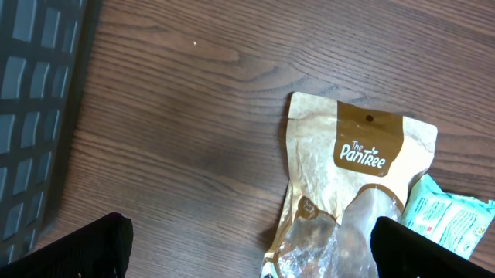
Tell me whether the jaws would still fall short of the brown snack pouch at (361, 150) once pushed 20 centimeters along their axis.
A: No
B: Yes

A

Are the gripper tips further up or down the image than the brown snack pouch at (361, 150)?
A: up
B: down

B

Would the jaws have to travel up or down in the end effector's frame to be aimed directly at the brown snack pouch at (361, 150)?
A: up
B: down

B

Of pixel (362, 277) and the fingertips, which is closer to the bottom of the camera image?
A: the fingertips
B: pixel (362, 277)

B

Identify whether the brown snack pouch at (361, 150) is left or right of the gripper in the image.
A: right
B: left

A

